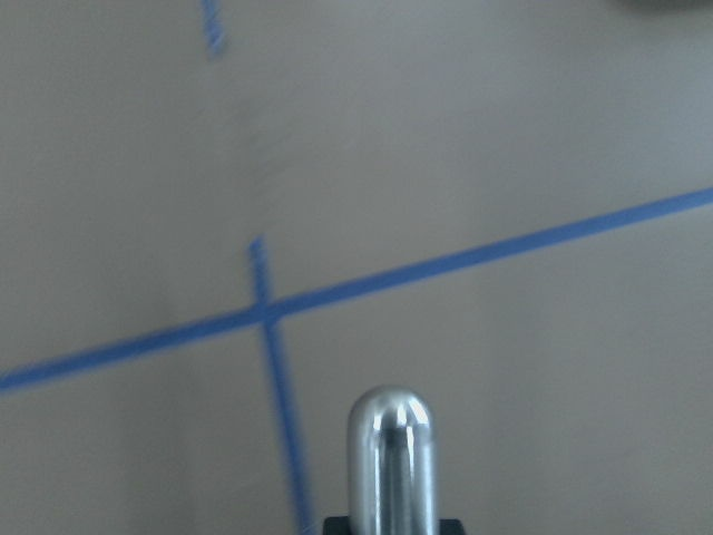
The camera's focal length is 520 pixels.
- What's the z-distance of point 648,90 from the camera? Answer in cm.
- 30.6 centimetres
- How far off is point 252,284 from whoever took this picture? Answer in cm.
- 26.8 centimetres
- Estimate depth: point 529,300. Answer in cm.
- 28.8 centimetres
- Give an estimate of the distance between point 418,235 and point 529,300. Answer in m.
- 0.072 metres
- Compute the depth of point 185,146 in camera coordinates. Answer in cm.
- 27.2 centimetres
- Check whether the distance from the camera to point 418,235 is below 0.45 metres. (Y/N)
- Y
